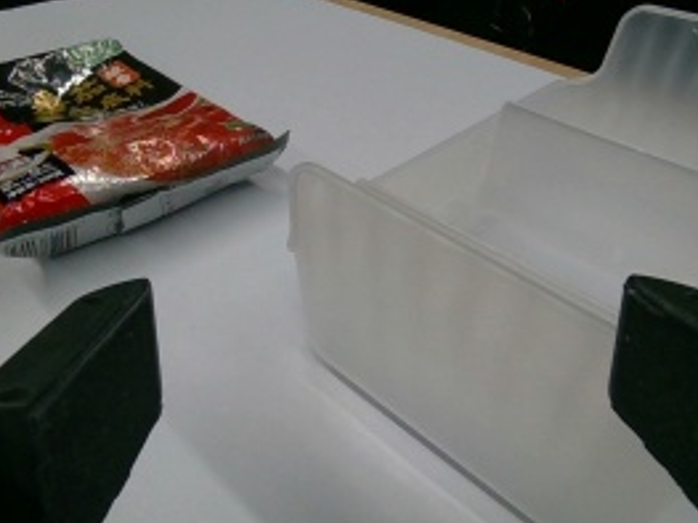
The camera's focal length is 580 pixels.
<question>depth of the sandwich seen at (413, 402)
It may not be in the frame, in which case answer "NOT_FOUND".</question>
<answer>NOT_FOUND</answer>
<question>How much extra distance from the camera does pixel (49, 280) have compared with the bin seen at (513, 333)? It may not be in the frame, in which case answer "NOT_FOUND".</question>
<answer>12.2 cm</answer>
